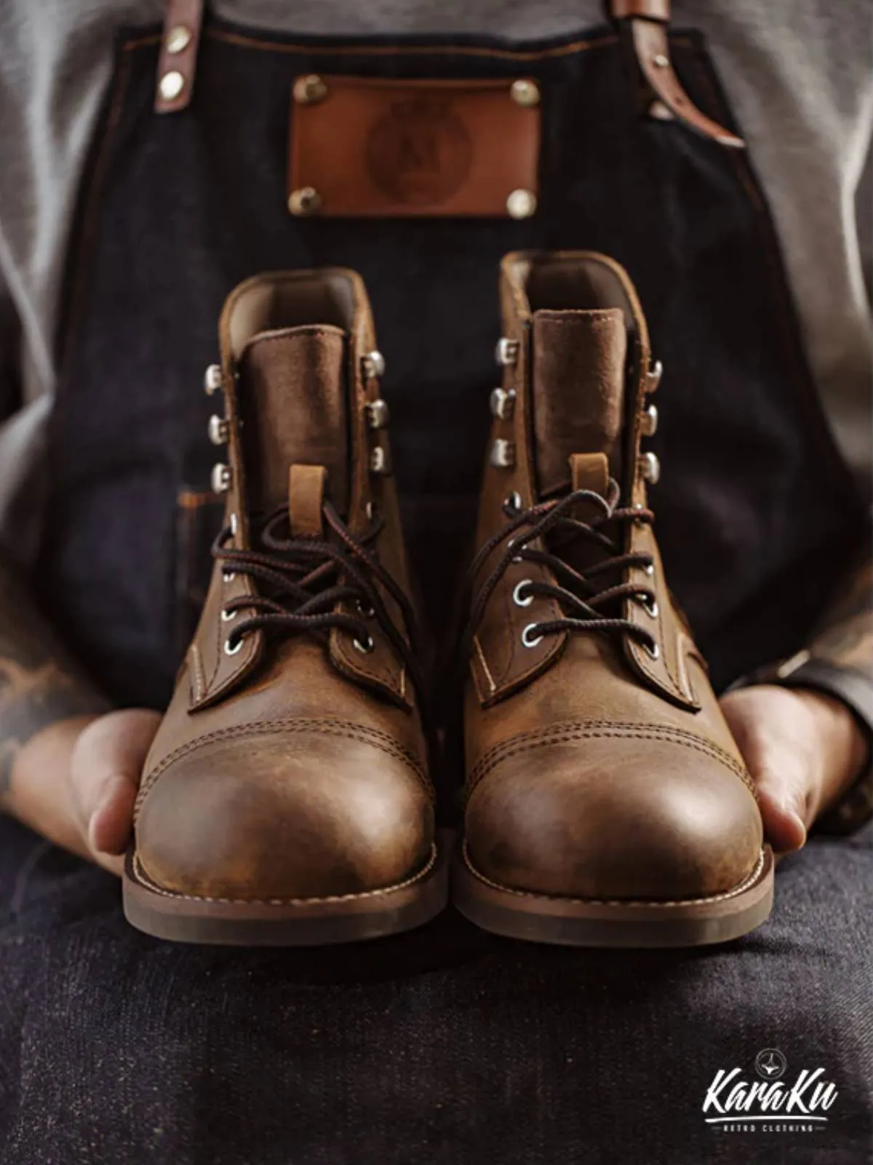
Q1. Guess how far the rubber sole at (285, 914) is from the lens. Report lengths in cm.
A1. 59.2

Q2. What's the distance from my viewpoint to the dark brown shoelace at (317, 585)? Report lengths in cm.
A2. 70.2

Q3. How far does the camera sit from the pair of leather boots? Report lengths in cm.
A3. 68.0

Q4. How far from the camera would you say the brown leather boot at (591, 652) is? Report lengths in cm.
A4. 67.5

